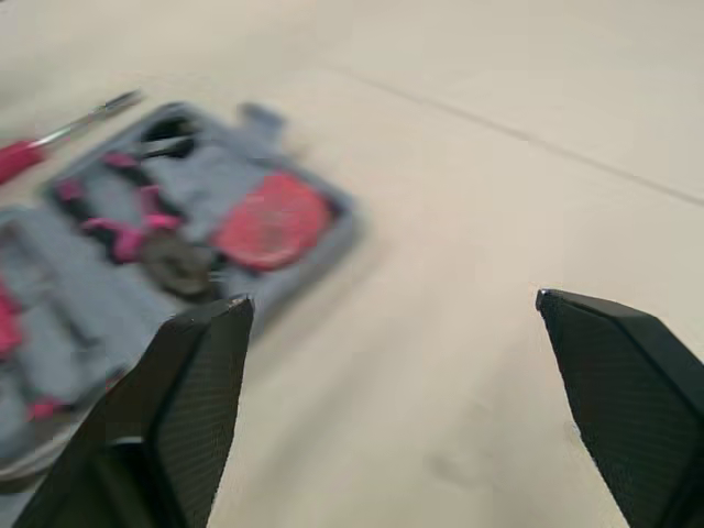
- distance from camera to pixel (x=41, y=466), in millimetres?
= 179
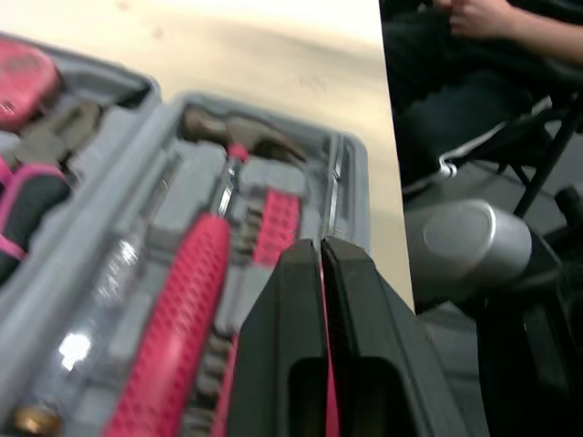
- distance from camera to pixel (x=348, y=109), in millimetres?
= 252
